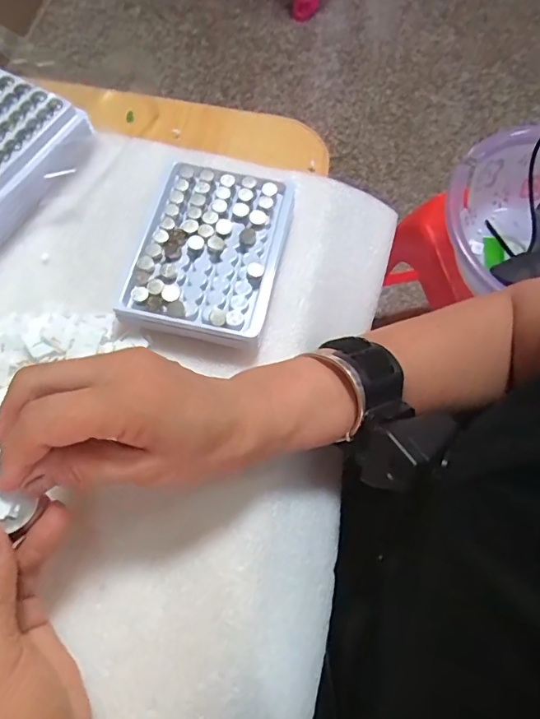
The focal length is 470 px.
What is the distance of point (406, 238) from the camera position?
73.3 centimetres

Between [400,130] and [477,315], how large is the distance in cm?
137.2

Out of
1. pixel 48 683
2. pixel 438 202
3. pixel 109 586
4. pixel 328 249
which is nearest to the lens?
pixel 48 683

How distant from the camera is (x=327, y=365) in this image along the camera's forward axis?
0.274m

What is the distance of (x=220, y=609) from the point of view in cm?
25.9

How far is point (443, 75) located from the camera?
5.070 ft

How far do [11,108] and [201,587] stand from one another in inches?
14.14

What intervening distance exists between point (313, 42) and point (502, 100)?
2.405 ft

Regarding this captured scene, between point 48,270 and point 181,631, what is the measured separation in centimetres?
25.4

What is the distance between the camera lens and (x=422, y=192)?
133.2 cm

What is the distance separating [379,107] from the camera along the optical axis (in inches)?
60.98

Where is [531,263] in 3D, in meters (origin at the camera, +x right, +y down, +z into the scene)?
(0.331, -0.121, 0.594)

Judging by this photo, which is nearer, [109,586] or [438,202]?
[109,586]

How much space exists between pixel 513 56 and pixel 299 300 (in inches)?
62.25

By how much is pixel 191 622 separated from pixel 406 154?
1450mm

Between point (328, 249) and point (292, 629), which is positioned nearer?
point (292, 629)

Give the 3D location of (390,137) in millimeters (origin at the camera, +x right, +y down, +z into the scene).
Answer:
(376, -692, 1464)

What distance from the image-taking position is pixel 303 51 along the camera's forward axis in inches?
70.20

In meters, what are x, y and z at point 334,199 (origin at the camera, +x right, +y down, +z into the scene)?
(0.051, -0.126, 0.370)

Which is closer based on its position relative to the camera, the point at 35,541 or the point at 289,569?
the point at 35,541

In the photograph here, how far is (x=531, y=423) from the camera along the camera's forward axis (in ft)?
0.920

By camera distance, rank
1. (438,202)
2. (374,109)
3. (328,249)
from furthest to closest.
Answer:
(374,109), (438,202), (328,249)

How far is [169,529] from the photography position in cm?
27.1
